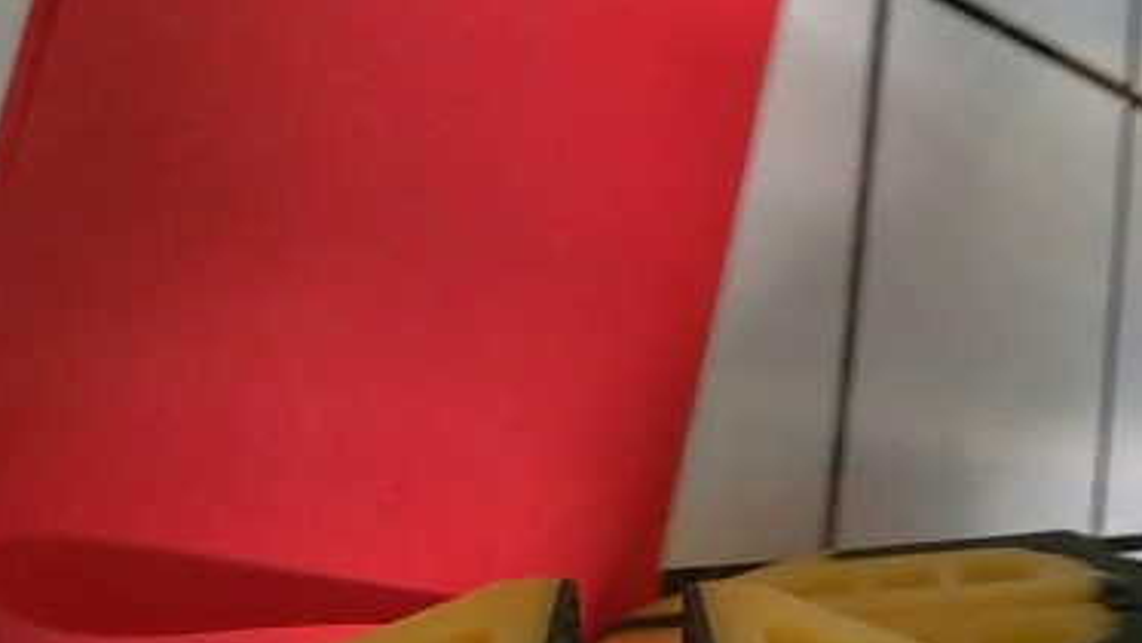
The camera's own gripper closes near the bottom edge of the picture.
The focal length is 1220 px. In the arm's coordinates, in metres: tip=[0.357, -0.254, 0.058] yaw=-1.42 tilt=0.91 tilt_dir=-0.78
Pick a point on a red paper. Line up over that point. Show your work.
Red paper: pixel (326, 338)
Where the gripper would land: (301, 527)
Offset right in the image ≈ 0.002 m
Offset up in the image ≈ 0.020 m
Image right, in the arm's axes = (cos(yaw), sin(yaw)) = (cos(-1.42), sin(-1.42)) = (0.150, -0.989)
Image up, in the arm's axes = (-sin(yaw), cos(yaw)) = (0.989, 0.150)
Move = offset right × image right + offset up × image up = 0.002 × (0.150, -0.989) + 0.020 × (0.989, 0.150) = (0.020, 0.001) m
Goal = tip + move = (0.357, -0.254) + (0.020, 0.001) = (0.377, -0.253) m
Length of the move = √(0.020² + 0.001²) = 0.02002 m
Lined up to begin with (within 0.02 m)? 0.02002 ≥ 0.02, so no
